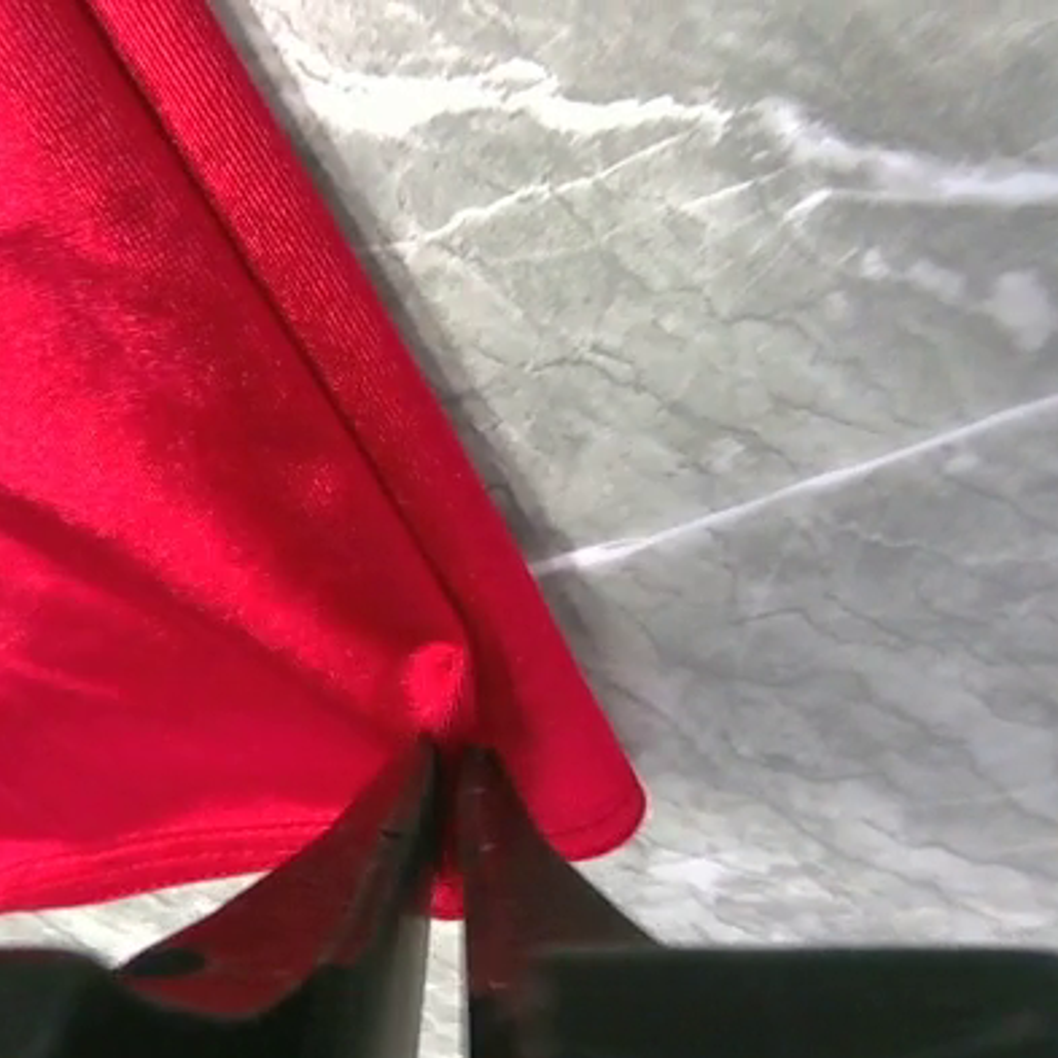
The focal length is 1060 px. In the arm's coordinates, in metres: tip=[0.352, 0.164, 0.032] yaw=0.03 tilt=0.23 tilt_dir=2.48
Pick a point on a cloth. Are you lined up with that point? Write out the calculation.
Cloth: pixel (52, 531)
Going straight down, the gripper lands at: (456, 736)
Gap right in the image ≈ -0.060 m
Gap up in the image ≈ 0.024 m
Image right, in the arm's axes = (cos(yaw), sin(yaw)) = (cos(0.03), sin(0.03)) = (1.000, 0.030)
Image up, in the arm's axes = (-sin(yaw), cos(yaw)) = (-0.030, 1.000)
Move = gap right × image right + gap up × image up = -0.060 × (1.000, 0.030) + 0.024 × (-0.030, 1.000) = (-0.061, 0.022) m
Target = tip + move = (0.352, 0.164) + (-0.061, 0.022) = (0.291, 0.186) m
Length of the move = √((-0.061)² + 0.022²) = 0.065 m
Lined up (within 0.02 m)? 0.065 ≥ 0.02, so no
